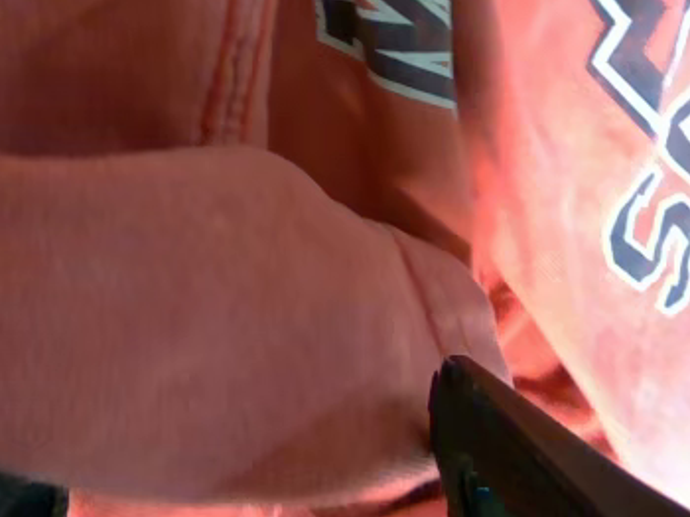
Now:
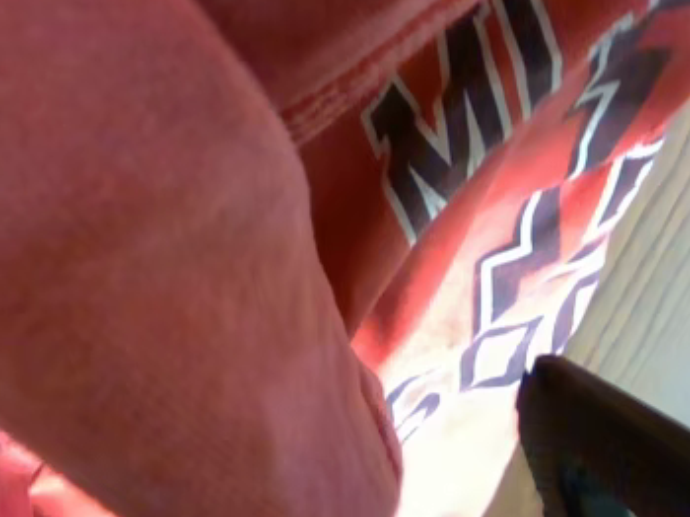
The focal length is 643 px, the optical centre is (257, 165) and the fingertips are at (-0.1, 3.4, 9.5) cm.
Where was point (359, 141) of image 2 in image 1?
[331, 58]
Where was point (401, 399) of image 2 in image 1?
[629, 231]
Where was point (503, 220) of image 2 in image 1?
[579, 11]
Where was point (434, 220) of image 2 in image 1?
[452, 71]
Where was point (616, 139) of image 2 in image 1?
out of view
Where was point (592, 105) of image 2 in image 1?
out of view
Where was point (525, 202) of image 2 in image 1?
out of view
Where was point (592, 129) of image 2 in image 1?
out of view
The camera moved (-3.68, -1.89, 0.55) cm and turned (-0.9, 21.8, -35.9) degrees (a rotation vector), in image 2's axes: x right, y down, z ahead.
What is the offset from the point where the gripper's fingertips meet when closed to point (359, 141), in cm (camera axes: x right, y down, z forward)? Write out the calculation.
In image 1: (331, 58)
Lens distortion: small
Without the rotation = (331, 58) rotated by (0.9, -21.8, 35.9) degrees = (152, 36)
Disparity in x = 152 - 359 = -207 px
Pixels from centre = 152 - 257 = -105 px
Depth = (focal length · move right - pixels from centre · move ahead) / disparity = (643 · (-3.68) - (-105) · 0.55) / (-207) = (-2366.24 - (-57.75)) / (-207) = -2308.49 / (-207) = 11.2 cm
Right of the camera = (x - centre x) · depth / focal length = (359 - 257) · 11.2 / 643 = 1.8 cm
Down from the camera = (y - centre y) · depth / focal length = (141 - 165) · 11.2 / 643 = -0.4 cm
Offset = (right, down, depth) - fingertips = (1.8, -0.4, 11.2) - (-0.1, 3.4, 9.5) = (1.9, -3.8, 1.7) cm
Between the fingers? no
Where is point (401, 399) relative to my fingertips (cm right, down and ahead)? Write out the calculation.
In image 1: (629, 231)
Lens distortion: small
Without the rotation = (629, 231) rotated by (0.9, -21.8, 35.9) degrees = (273, 328)
Disparity in x = 273 - 401 = -128 px
Pixels from centre = 273 - 257 = 16 px
Depth = (focal length · move right - pixels from centre · move ahead) / disparity = (643 · (-3.68) - 16 · 0.55) / (-128) = (-2366.24 - 8.8) / (-128) = -2375.04 / (-128) = 18.6 cm
Right of the camera = (x - centre x) · depth / focal length = (401 - 257) · 18.6 / 643 = 4.2 cm
Down from the camera = (y - centre y) · depth / focal length = (399 - 165) · 18.6 / 643 = 6.8 cm
Offset = (right, down, depth) - fingertips = (4.2, 6.8, 18.6) - (-0.1, 3.4, 9.5) = (4.3, 3.4, 9.1) cm
Between the fingers? no
